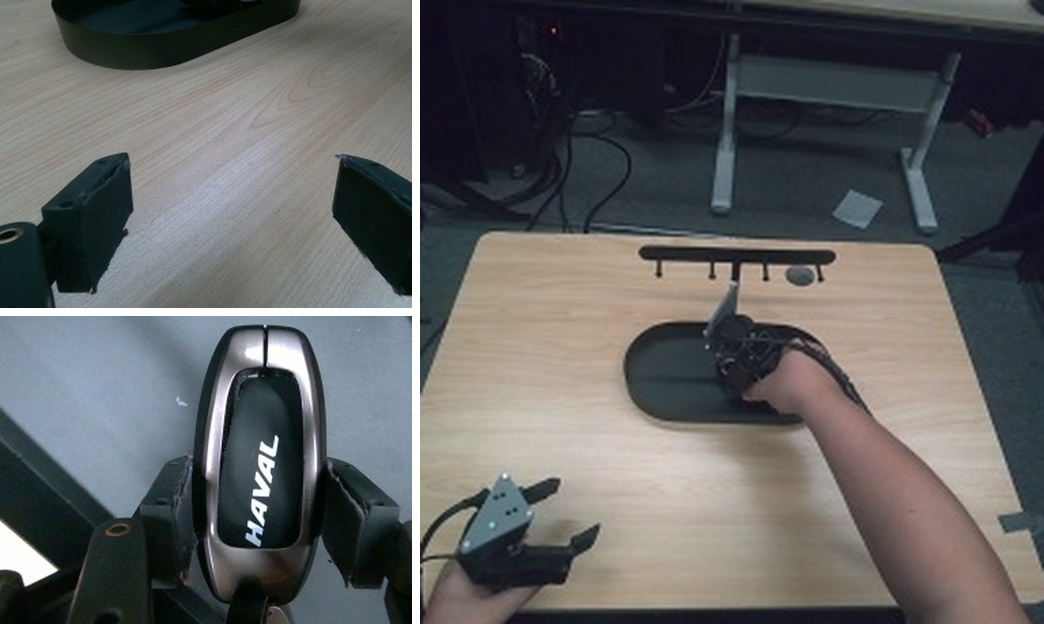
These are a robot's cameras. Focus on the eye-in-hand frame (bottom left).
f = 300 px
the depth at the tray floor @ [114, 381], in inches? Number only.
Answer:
4.3
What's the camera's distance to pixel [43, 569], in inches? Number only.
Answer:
4.9
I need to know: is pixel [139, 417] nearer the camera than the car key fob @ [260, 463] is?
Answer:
No.
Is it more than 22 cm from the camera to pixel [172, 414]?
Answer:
No.
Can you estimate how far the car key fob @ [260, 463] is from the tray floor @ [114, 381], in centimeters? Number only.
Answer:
6.3
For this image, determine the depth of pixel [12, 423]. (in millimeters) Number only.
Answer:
111
